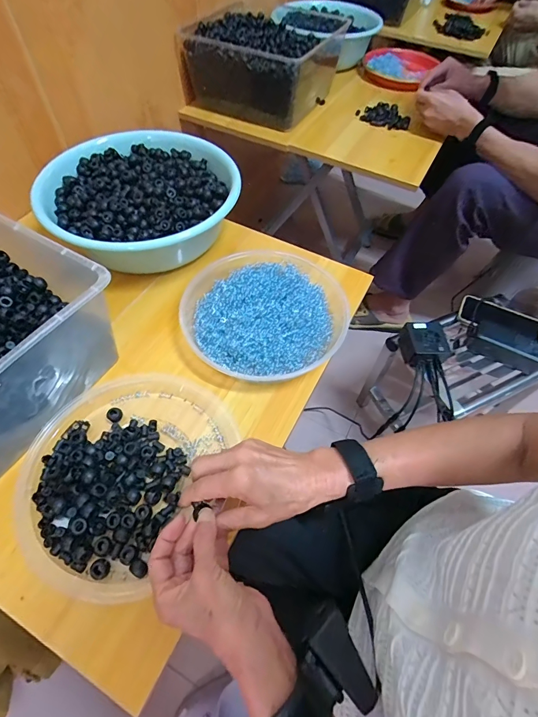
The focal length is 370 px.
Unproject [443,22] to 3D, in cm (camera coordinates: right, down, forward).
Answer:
(51.9, -100.3, 109.5)

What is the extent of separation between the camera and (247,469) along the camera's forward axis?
0.311 meters

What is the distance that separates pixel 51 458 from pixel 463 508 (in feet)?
1.472

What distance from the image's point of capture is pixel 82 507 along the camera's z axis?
1.201ft

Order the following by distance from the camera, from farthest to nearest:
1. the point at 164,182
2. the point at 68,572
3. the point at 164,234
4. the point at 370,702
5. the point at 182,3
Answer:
1. the point at 182,3
2. the point at 164,182
3. the point at 164,234
4. the point at 68,572
5. the point at 370,702

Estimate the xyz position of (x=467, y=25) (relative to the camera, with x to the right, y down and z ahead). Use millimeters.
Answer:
(573, -959, 1057)

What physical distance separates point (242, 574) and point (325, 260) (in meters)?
0.472

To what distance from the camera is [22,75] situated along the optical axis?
56.0cm

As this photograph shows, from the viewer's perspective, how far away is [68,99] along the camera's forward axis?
2.049 feet

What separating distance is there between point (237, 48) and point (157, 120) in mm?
244

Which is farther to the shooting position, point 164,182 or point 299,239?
point 299,239

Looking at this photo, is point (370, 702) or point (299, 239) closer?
point (370, 702)

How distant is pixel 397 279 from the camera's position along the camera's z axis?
3.140 feet

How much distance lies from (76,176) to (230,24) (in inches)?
21.84

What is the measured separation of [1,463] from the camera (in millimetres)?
402

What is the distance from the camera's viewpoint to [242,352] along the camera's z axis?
481mm

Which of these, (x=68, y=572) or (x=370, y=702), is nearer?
(x=370, y=702)

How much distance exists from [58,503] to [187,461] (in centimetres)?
13.0

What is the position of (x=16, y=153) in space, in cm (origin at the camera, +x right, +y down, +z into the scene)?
(-40.7, -32.9, 59.1)

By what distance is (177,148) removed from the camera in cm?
63.2

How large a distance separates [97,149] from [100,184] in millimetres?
86

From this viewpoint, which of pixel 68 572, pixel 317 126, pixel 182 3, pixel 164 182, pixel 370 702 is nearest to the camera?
pixel 370 702

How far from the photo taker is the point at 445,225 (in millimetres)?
799
